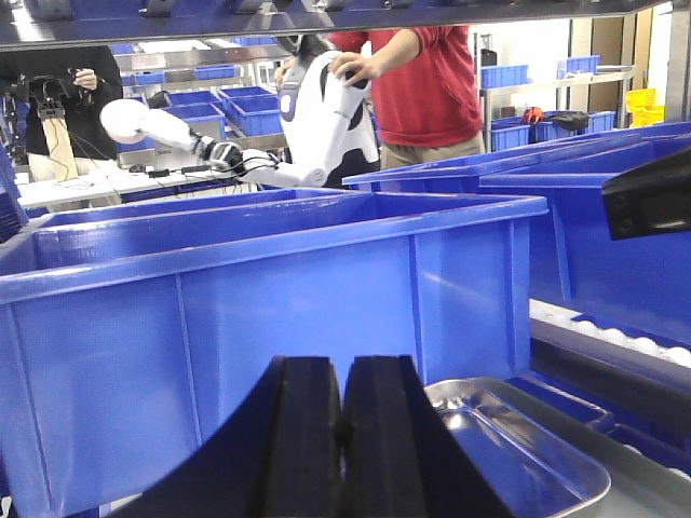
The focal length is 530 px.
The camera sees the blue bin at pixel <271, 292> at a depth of 425 mm.
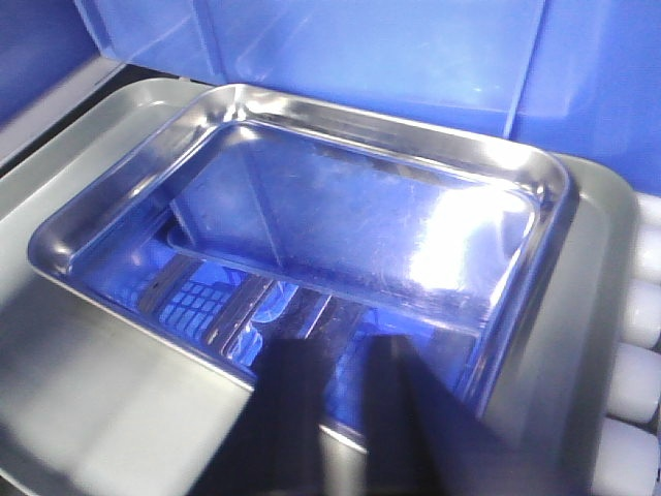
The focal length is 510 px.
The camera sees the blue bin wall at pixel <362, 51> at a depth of 297 mm.
